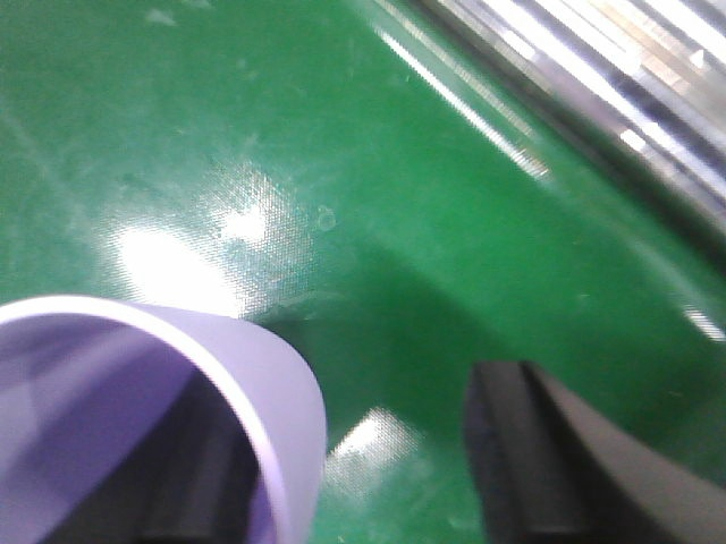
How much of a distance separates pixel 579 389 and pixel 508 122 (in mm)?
90

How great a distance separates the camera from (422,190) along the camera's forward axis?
7.51 inches

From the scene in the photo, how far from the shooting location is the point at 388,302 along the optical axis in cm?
19.0

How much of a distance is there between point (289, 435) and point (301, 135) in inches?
4.62

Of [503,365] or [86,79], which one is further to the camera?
[86,79]

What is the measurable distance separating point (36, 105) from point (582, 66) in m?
0.20

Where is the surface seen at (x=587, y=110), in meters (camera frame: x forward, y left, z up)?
(0.188, -0.074, 0.048)

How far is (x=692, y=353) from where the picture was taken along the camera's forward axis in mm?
178

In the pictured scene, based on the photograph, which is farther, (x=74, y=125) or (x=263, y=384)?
(x=74, y=125)

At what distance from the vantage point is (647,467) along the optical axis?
0.250 ft

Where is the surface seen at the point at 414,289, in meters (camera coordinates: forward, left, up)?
(0.189, -0.017, -0.012)

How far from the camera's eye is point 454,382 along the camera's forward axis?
186 millimetres

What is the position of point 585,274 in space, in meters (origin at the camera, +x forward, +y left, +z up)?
(0.183, -0.072, -0.007)

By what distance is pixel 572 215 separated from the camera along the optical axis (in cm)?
18.5

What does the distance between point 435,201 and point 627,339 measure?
0.248ft

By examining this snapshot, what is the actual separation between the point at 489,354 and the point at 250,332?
8.1 centimetres

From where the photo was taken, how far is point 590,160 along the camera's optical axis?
0.19 meters

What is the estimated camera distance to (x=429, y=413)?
18.6 cm

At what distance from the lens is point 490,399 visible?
10.0 centimetres

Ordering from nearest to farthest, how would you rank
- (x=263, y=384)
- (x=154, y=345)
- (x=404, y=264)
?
(x=263, y=384) < (x=154, y=345) < (x=404, y=264)

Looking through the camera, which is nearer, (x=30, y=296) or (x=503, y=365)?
(x=503, y=365)

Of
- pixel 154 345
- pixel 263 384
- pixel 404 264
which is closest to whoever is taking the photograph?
pixel 263 384

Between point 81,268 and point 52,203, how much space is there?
26 mm
